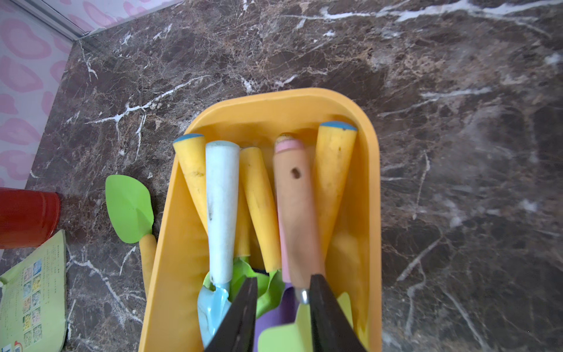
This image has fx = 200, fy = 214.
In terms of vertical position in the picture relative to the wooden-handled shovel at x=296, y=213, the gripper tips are further down.
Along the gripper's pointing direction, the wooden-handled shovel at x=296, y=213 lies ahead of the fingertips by 0.04 m.
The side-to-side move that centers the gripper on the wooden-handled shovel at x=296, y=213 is 0.01 m right.
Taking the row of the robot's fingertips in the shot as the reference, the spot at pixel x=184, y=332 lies below it.
